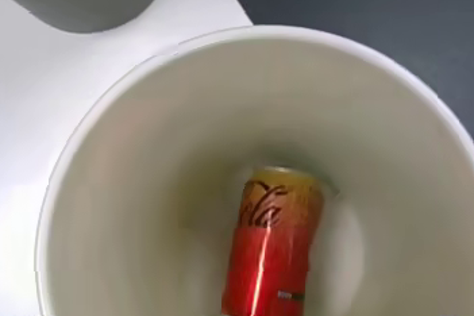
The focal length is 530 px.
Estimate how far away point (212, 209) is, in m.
0.458
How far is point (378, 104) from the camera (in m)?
0.270
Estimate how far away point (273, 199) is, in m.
0.387
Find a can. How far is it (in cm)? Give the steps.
Pixel: (273, 249)
Edge pixels: (233, 240), (309, 253)
Apparent size = √((309 − 233)² + (253 − 240)²) = 77 px
True size ≈ 5.7 cm
Distance from the camera = focal length × true size ÷ apparent size = 530 × 5.7 ÷ 77 = 39.2 cm
